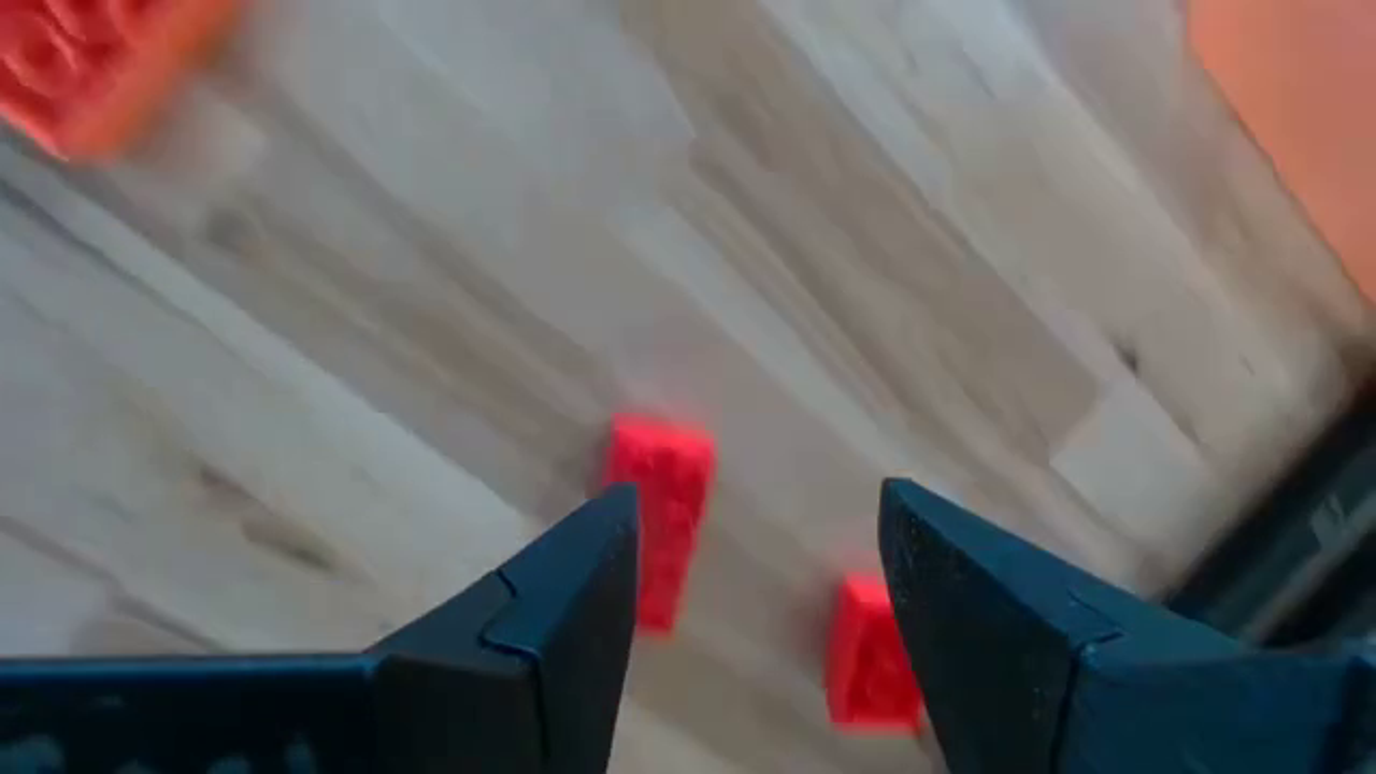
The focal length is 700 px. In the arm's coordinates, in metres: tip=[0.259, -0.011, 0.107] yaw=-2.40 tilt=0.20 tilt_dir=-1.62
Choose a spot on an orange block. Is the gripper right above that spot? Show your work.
Orange block: pixel (97, 54)
Spot straight below the gripper: (682, 361)
Offset right in the image ≈ -0.141 m
Offset up in the image ≈ 0.082 m
Image right, in the arm's axes = (cos(yaw), sin(yaw)) = (cos(-2.40), sin(-2.40)) = (-0.737, -0.675)
Image up, in the arm's axes = (-sin(yaw), cos(yaw)) = (0.675, -0.737)
Move = offset right × image right + offset up × image up = -0.141 × (-0.737, -0.675) + 0.082 × (0.675, -0.737) = (0.159, 0.035) m
Goal = tip + move = (0.259, -0.011) + (0.159, 0.035) = (0.418, 0.024) m
Distance to move = √(0.159² + 0.035²) = 0.163 m
Lined up (within 0.02 m)? 0.163 ≥ 0.02, so no
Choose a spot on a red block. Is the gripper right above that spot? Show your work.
Red block: pixel (871, 684)
Spot straight below the gripper: (682, 361)
Offset right in the image ≈ 0.065 m
Offset up in the image ≈ -0.115 m
Image right, in the arm's axes = (cos(yaw), sin(yaw)) = (cos(-2.40), sin(-2.40)) = (-0.737, -0.675)
Image up, in the arm's axes = (-sin(yaw), cos(yaw)) = (0.675, -0.737)
Move = offset right × image right + offset up × image up = 0.065 × (-0.737, -0.675) + (-0.115) × (0.675, -0.737) = (-0.126, 0.041) m
Goal = tip + move = (0.259, -0.011) + (-0.126, 0.041) = (0.133, 0.030) m
Distance to move = √((-0.126)² + 0.041²) = 0.133 m
Lined up (within 0.02 m)? 0.133 ≥ 0.02, so no
